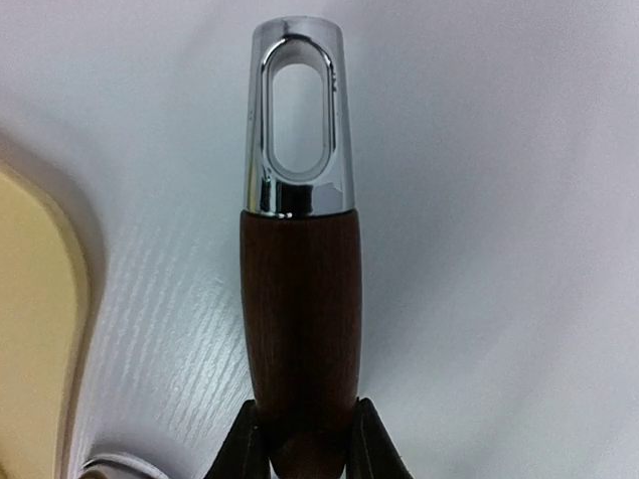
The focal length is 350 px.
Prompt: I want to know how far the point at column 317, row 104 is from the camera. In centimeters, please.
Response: 9.7 centimeters

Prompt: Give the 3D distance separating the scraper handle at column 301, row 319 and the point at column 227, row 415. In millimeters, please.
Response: 78 millimeters

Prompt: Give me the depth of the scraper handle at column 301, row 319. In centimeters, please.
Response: 6.3 centimeters

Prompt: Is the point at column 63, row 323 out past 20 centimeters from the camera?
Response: no

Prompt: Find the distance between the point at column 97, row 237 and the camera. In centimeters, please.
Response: 10.2 centimeters

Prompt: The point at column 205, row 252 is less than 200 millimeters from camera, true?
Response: yes

